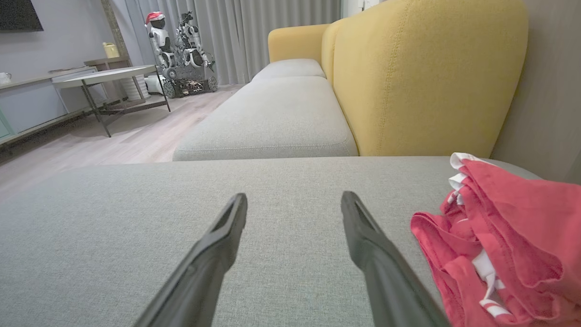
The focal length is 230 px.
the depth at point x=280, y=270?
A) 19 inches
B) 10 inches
B
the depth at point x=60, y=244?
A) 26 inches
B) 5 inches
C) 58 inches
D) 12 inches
D
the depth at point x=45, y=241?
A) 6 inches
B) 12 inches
B
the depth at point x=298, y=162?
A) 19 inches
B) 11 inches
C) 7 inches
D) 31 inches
A
